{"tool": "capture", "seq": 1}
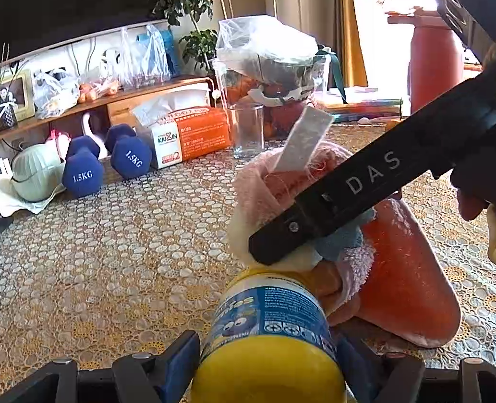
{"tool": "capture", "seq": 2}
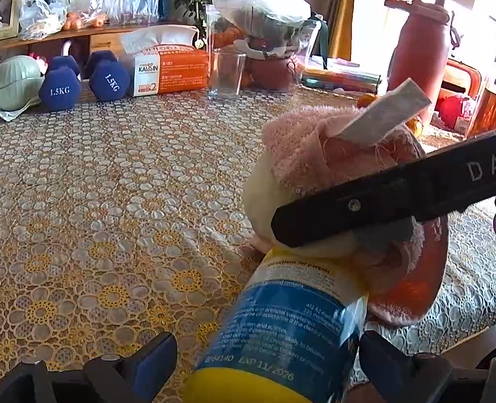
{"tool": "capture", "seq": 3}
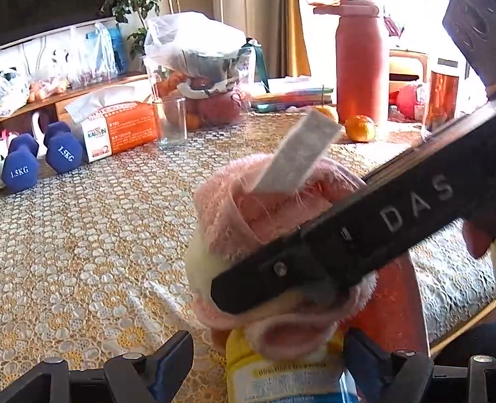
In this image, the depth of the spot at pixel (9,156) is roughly 18 inches.
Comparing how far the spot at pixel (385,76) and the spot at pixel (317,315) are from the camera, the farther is the spot at pixel (385,76).
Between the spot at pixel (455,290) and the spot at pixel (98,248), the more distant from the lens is the spot at pixel (98,248).
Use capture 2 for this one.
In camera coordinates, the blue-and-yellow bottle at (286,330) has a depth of 4 inches.
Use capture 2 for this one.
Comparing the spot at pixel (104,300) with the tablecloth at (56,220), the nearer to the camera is the spot at pixel (104,300).
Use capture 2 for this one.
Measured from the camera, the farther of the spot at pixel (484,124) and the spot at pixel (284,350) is the spot at pixel (484,124).
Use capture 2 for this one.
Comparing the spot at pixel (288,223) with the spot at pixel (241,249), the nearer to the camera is the spot at pixel (288,223).
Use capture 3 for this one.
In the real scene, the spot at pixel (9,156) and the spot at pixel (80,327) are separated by 14 inches, point to point.
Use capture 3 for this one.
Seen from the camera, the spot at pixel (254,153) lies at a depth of 20 inches.
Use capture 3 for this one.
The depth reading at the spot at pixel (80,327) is 9 inches.
